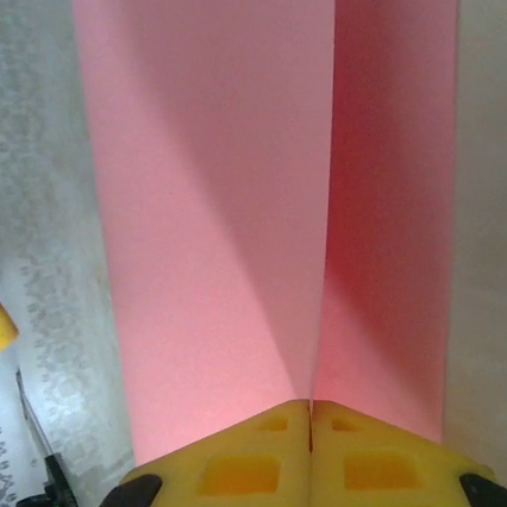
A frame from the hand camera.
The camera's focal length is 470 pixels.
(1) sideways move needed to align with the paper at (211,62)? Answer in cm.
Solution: 2.2 to the left
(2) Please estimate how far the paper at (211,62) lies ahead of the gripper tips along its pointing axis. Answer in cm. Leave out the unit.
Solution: 4.9
